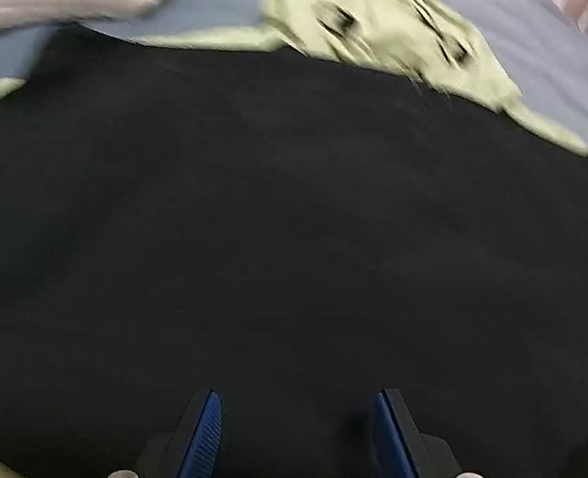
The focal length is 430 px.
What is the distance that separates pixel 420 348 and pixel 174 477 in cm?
11.8

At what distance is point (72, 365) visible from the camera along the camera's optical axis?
0.419 ft

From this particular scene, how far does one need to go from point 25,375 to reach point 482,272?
20.0cm

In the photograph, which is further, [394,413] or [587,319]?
[587,319]

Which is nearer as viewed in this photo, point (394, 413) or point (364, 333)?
point (394, 413)

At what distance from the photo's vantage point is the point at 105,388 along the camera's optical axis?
12.5cm

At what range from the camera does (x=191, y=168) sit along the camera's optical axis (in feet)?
0.642

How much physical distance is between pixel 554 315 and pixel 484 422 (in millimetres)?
84

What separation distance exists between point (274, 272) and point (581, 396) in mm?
159

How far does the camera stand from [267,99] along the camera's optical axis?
9.49 inches

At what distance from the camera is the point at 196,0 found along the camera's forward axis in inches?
12.15

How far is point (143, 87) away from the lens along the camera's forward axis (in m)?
0.222

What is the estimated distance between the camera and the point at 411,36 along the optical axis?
13.68 inches

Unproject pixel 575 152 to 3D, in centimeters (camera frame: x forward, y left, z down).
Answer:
(32.0, -24.7, -8.4)

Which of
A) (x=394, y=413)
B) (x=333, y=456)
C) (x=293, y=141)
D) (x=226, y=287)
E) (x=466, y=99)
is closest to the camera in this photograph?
(x=394, y=413)

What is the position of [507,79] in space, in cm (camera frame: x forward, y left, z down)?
(35.6, -19.9, -15.6)

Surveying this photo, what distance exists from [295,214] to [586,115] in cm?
41.4

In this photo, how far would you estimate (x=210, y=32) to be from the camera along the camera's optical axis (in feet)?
0.925

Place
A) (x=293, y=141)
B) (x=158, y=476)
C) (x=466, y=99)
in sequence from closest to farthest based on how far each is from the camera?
(x=158, y=476)
(x=293, y=141)
(x=466, y=99)

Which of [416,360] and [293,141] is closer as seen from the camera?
[416,360]

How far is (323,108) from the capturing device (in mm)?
249

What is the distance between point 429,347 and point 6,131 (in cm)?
23.2

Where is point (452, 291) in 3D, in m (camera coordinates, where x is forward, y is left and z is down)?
(0.185, -0.071, 0.022)
